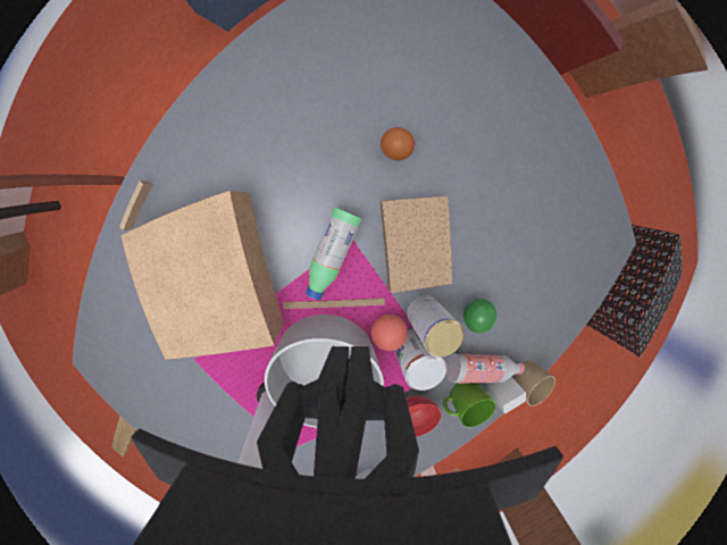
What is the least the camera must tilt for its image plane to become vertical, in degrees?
~75°
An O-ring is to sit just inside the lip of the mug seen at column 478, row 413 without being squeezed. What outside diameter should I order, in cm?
~8.5 cm
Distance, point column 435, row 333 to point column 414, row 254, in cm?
~13.9 cm
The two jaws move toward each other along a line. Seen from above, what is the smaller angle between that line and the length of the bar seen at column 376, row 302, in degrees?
~0°
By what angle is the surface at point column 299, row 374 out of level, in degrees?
~0°
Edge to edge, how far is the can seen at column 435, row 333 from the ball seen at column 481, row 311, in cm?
~4.5 cm
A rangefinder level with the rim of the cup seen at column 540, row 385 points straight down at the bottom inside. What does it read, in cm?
~8.8 cm
